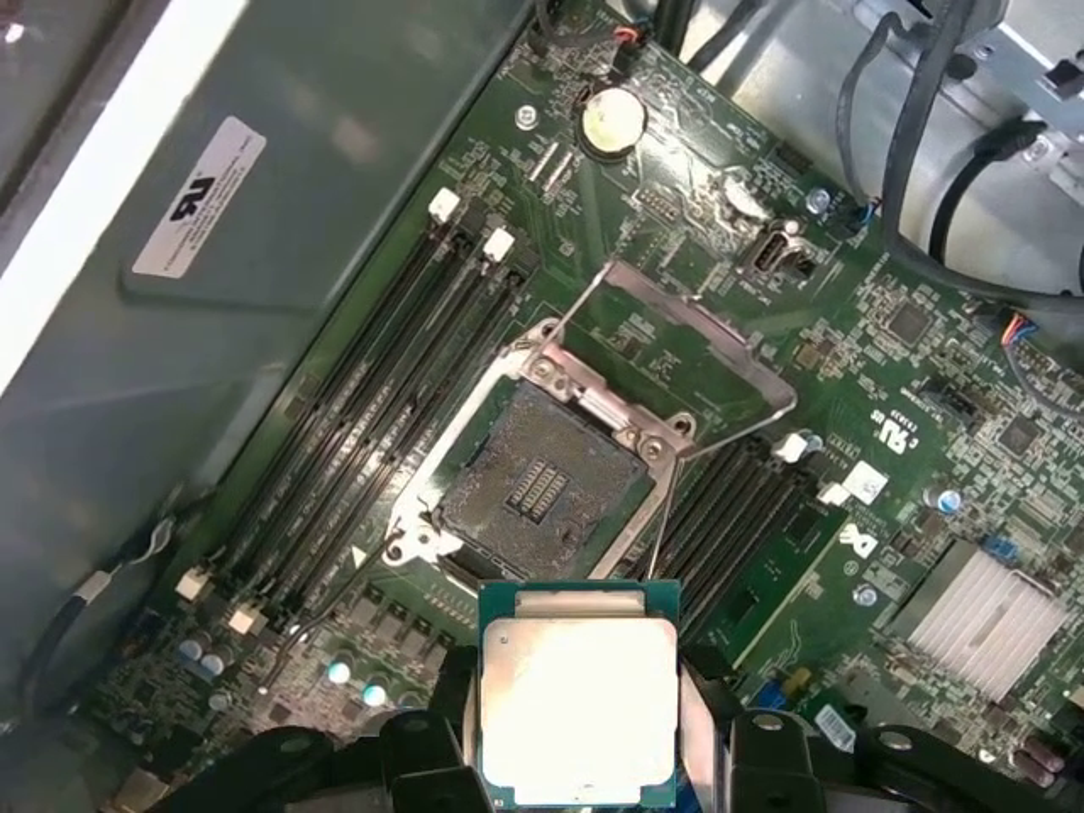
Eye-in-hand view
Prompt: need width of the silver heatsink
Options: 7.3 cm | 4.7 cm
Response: 4.7 cm

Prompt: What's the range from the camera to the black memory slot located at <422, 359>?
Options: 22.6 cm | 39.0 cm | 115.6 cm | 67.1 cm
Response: 22.6 cm

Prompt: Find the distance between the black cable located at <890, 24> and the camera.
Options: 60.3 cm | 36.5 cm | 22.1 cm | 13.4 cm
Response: 22.1 cm

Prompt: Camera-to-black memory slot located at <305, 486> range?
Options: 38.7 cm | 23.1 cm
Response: 23.1 cm

